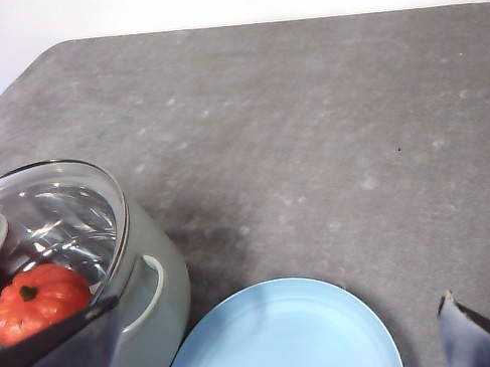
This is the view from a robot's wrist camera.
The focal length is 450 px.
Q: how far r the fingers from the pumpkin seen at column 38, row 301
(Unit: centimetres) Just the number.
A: 31.5
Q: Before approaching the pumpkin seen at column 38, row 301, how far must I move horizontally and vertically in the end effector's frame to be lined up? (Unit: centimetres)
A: 19.9 left; 12.5 down
